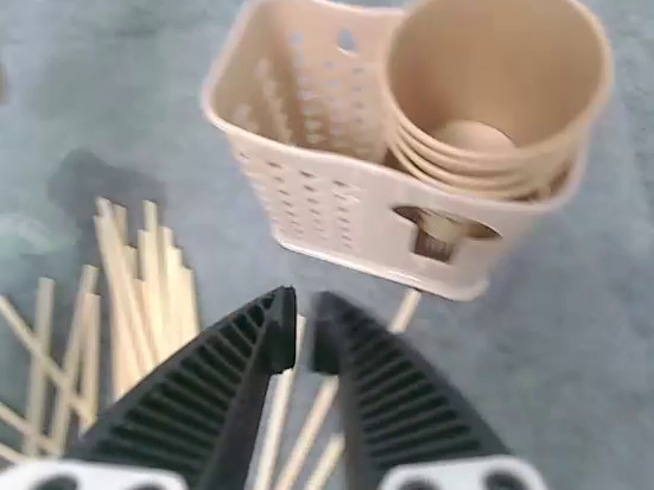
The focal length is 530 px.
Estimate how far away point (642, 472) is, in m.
0.295
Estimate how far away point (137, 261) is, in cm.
36.1
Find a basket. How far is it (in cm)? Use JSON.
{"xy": [311, 158], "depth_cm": 20.5}
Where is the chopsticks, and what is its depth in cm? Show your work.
Pixel: (133, 288)
Edges: (112, 298), (195, 289)
Span in the image = √((195 − 112)² + (298 − 289)²) = 83 px
True span ≈ 5.3 cm
Distance = focal length × true span / span in the image = 530 × 5.3 / 83 = 33.8 cm
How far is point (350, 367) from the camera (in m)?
0.103
